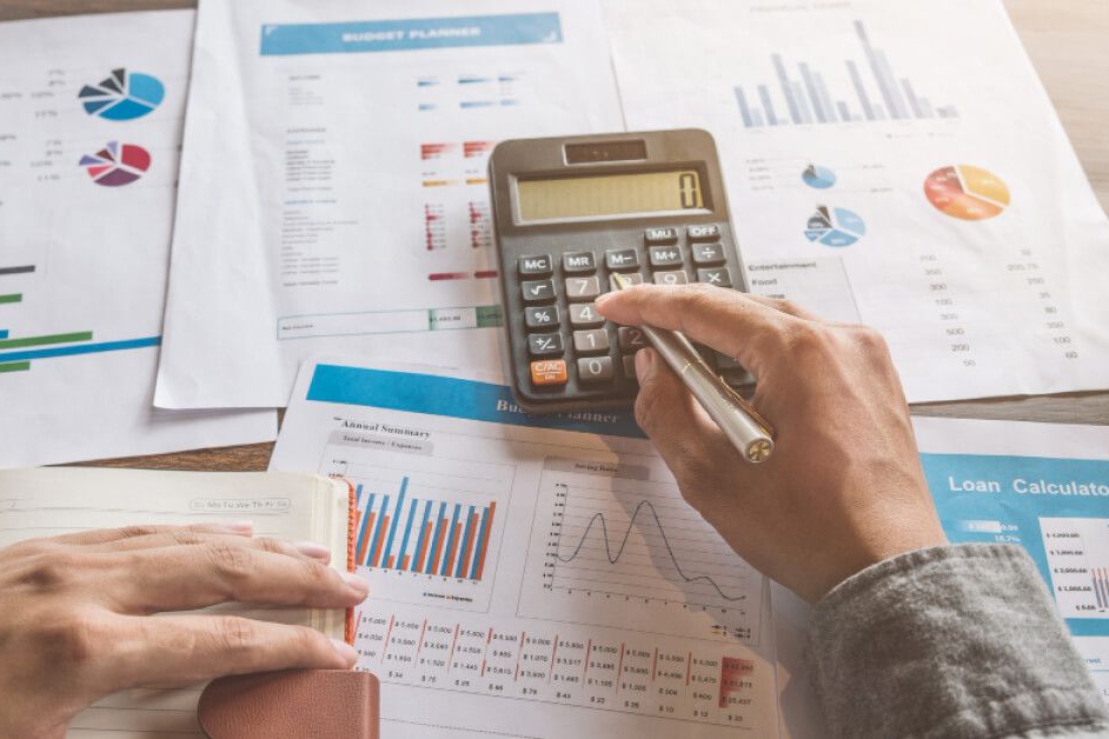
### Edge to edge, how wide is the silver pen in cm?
1.3 centimeters.

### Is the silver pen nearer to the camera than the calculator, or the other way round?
The silver pen.

